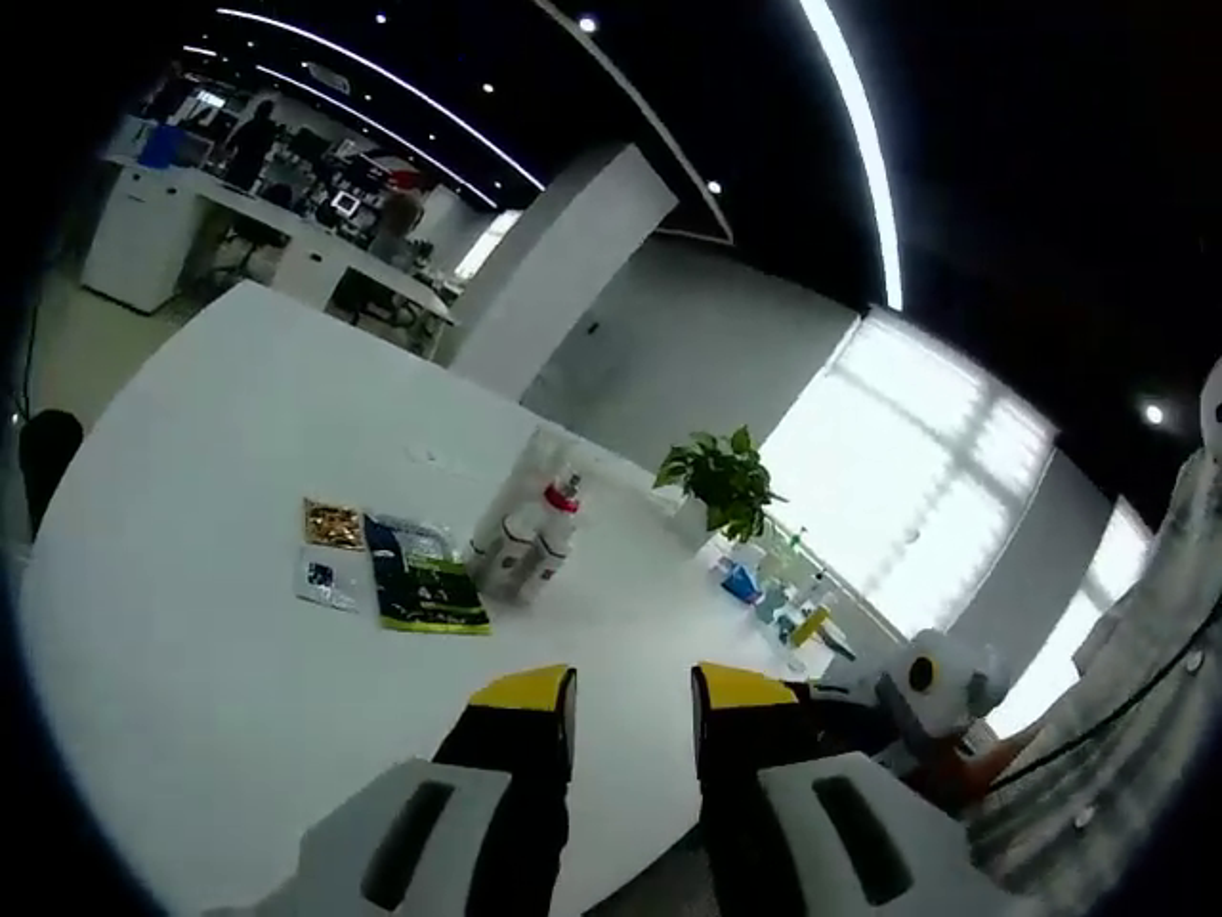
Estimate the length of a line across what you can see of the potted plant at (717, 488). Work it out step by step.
Physical size: about 27.8 cm
Opposite edges: (684, 504), (765, 466)
Apparent size = sqrt((765 - 684)^2 + (504 - 466)^2) = 89 px
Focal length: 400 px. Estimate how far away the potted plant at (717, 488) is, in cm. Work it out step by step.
Depth = focal length * physical size / apparent size = 400 * 27.8 / 89 = 124.9 cm
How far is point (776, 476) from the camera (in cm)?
254.4
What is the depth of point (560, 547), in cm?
41.5
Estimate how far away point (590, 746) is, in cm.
30.6
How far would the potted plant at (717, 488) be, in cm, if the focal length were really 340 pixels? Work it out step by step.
Depth = focal length * physical size / apparent size = 340 * 27.8 / 89 = 106.2 cm
